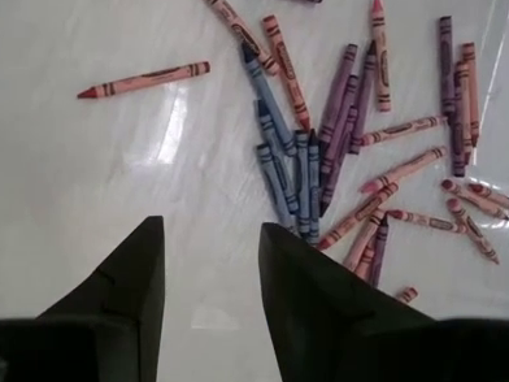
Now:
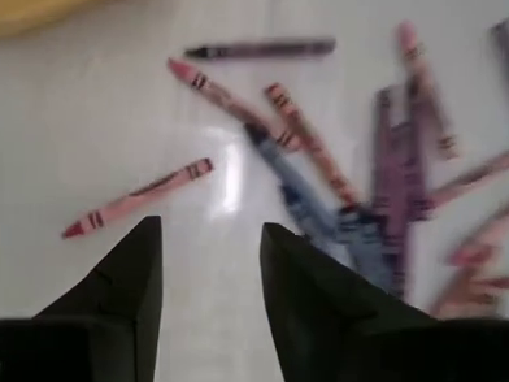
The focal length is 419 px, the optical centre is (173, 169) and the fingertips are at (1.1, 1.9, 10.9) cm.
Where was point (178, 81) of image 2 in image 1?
out of view
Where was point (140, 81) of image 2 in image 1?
out of view
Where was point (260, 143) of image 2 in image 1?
[248, 62]
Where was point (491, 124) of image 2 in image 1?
[418, 93]
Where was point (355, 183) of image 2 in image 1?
[311, 112]
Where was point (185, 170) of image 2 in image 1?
[187, 67]
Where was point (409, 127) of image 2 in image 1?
[360, 80]
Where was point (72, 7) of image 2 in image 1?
out of view
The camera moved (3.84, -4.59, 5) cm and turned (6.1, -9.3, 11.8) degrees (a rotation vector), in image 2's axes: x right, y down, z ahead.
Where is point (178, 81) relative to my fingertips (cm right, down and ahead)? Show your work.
Same point in image 1: out of view, so can't triangulate
Depth by eye ~ 25.0 cm
Right of the camera = (x - centre x) * depth / focal length = (178 - 173) * 25.0 / 419 = 0.3 cm
Down from the camera = (y - centre y) * depth / focal length = (81 - 169) * 25.0 / 419 = -5.3 cm
Offset = (right, down, depth) - fingertips = (0.3, -5.3, 25.0) - (1.1, 1.9, 10.9) = (-0.8, -7.2, 14.1) cm
If I closed now, would that point be between the fingertips? no
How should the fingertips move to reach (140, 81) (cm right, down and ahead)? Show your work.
Same point in image 1: out of view, so can't triangulate
Depth by eye ~ 24.7 cm
Right of the camera = (x - centre x) * depth / focal length = (140 - 173) * 24.7 / 419 = -1.9 cm
Down from the camera = (y - centre y) * depth / focal length = (81 - 169) * 24.7 / 419 = -5.2 cm
Offset = (right, down, depth) - fingertips = (-1.9, -5.2, 24.7) - (1.1, 1.9, 10.9) = (-3.0, -7.1, 13.8) cm
If I closed now, would that point be between the fingertips? no
